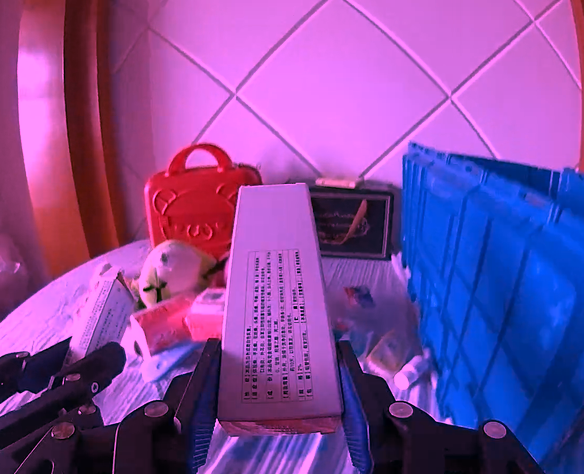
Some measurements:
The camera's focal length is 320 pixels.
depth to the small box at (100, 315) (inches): 5.7
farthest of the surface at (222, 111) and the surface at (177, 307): surface at (222, 111)
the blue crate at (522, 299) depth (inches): 6.0
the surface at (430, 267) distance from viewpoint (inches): 14.4
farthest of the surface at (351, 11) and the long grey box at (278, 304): surface at (351, 11)
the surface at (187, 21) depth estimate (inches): 31.2
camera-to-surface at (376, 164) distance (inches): 33.3
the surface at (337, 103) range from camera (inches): 31.9
